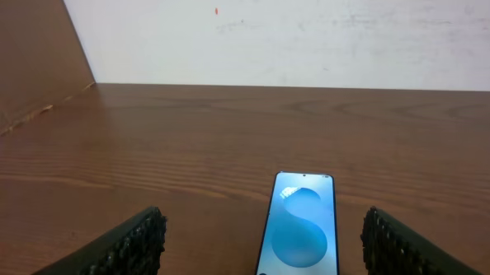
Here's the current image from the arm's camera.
> Could you tell me how far to the left or right the phone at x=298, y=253 is from the fingers? Use centimeters.
right: 3.1 cm
> Estimate how much forward motion is left before the fingertips draw even with the phone. Use centimeters.
approx. 10.5 cm
